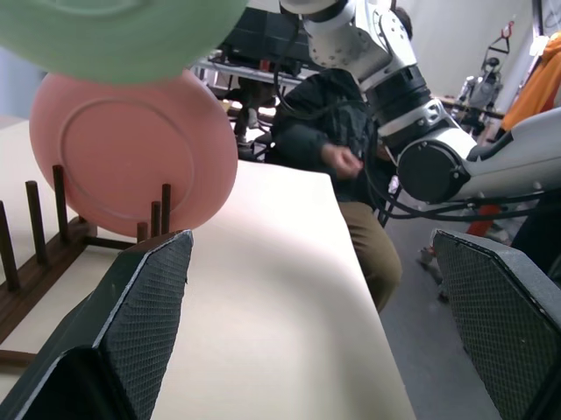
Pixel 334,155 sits 39.8 inches from the camera.
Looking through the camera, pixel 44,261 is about 12.5 inches away.
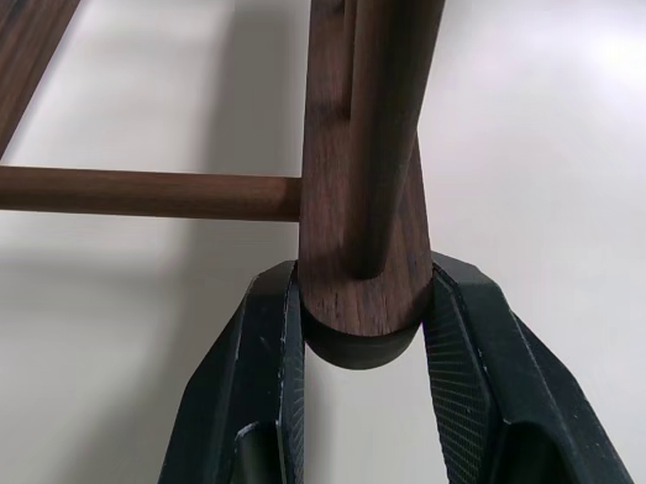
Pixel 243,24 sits 8.4 inches from the camera.
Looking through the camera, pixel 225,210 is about 4.3 inches away.
